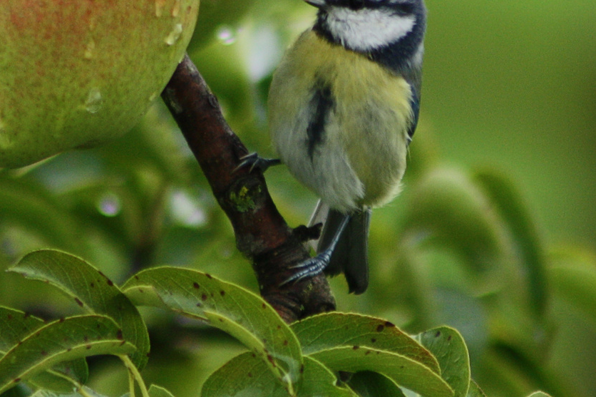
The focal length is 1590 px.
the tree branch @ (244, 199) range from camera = 54.0cm
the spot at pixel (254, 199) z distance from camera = 54.2cm
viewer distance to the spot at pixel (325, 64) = 78.7cm
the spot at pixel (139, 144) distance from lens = 69.7cm
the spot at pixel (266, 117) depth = 78.5cm
